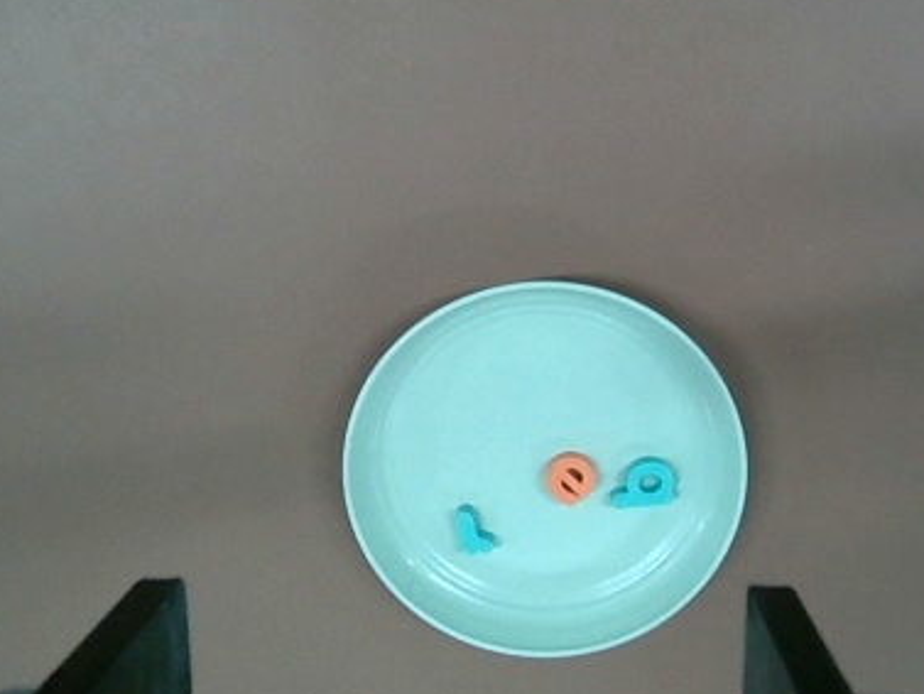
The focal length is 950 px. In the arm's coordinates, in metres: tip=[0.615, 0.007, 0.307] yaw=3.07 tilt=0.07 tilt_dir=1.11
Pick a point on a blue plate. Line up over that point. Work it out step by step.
Blue plate: pixel (523, 373)
Where the gripper would land: (525, 270)
Gap right in the image ≈ -0.002 m
Gap up in the image ≈ -0.051 m
Image right, in the arm's axes = (cos(yaw), sin(yaw)) = (cos(3.07), sin(3.07)) = (-0.997, 0.072)
Image up, in the arm's axes = (-sin(yaw), cos(yaw)) = (-0.072, -0.997)
Move = gap right × image right + gap up × image up = -0.002 × (-0.997, 0.072) + (-0.051) × (-0.072, -0.997) = (0.006, 0.051) m
Goal = tip + move = (0.615, 0.007) + (0.006, 0.051) = (0.621, 0.058) m
Distance to move = √(0.006² + 0.051²) = 0.051 m
Lined up to begin with (within 0.02 m)? 0.051 ≥ 0.02, so no
